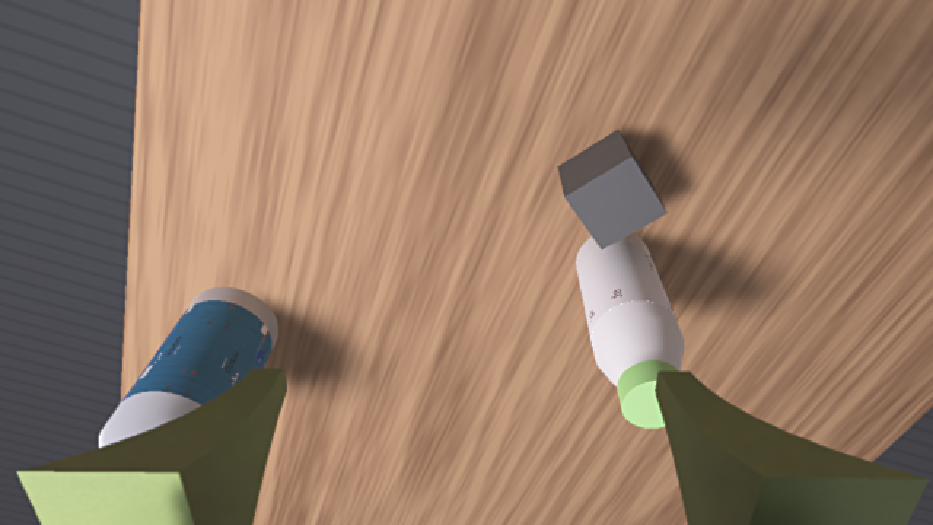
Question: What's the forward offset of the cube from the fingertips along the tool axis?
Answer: 191 millimetres

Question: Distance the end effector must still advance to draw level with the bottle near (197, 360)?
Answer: 174 millimetres

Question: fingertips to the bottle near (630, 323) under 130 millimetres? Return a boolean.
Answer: false

